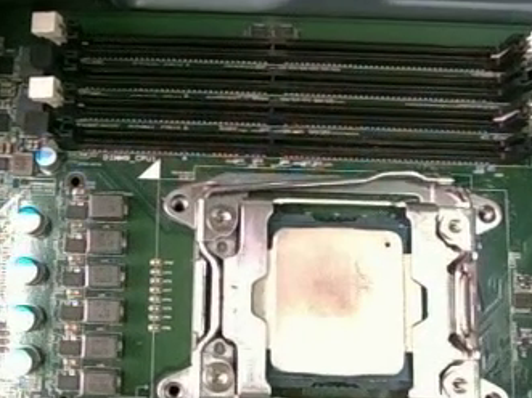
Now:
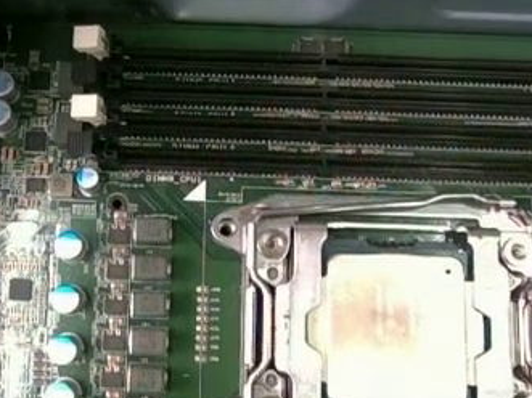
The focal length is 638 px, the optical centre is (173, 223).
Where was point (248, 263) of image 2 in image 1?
[198, 238]
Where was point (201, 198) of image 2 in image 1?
[155, 176]
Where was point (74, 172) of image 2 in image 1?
[34, 151]
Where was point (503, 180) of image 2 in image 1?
[443, 159]
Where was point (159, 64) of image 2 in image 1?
[116, 50]
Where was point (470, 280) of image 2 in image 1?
[408, 252]
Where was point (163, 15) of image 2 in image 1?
[122, 3]
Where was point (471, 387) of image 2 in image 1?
[408, 354]
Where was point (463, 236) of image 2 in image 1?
[403, 211]
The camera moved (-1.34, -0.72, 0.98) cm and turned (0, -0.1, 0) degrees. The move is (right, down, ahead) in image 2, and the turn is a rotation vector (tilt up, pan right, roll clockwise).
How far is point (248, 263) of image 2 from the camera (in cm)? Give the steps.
In image 1: (198, 238)
Lens distortion: small
With the camera's turn undone = (198, 238) rotated by (0, 0.1, 0) degrees = (199, 238)
Parallax in x = 199 - 248 = -49 px
Pixels from centre = 199 - 173 = 26 px
Depth = (focal length · move right - pixels from centre · move ahead) / parallax = (638 · (-1.34) - 26 · 0.98) / (-49) = (-854.92 - 25.48) / (-49) = -880.4 / (-49) = 18.0 cm
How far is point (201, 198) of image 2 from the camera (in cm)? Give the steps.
In image 1: (155, 176)
Lens distortion: small
With the camera's turn undone = (155, 176) rotated by (0, 0.1, 0) degrees = (156, 176)
Parallax in x = 156 - 201 = -45 px
Pixels from centre = 156 - 173 = -17 px
Depth = (focal length · move right - pixels from centre · move ahead) / parallax = (638 · (-1.34) - (-17) · 0.98) / (-45) = (-854.92 - (-16.66)) / (-45) = -838.26 / (-45) = 18.6 cm
